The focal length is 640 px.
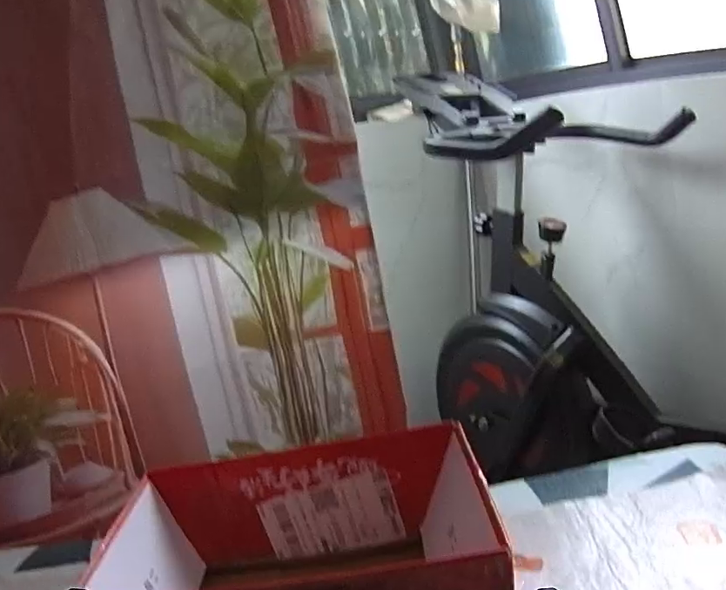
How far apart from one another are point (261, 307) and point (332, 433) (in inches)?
10.55

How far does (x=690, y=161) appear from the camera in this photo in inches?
45.59

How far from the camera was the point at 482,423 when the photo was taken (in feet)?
4.641

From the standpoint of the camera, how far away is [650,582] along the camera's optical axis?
0.486 m

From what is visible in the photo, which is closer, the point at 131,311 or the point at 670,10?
the point at 131,311

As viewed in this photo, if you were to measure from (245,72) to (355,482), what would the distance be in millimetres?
740

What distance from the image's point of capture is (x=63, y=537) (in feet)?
2.995

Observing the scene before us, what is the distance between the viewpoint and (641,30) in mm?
1342

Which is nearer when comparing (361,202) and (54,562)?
(54,562)

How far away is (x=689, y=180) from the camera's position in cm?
117.3

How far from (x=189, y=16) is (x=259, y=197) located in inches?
13.35

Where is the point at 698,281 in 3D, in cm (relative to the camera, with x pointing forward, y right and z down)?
(120.4, 68.0, -5.8)

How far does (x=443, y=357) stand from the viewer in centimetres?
150.3

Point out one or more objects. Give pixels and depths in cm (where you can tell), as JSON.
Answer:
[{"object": "open red cardboard box", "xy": [307, 573]}, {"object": "black exercise bike", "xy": [604, 354], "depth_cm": 111.5}]

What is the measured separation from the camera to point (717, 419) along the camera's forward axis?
1.191m

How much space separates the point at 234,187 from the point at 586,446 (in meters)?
0.805

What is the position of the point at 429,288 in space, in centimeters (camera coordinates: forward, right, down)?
(164.6, 16.7, -2.0)

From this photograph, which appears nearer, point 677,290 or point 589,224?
point 677,290
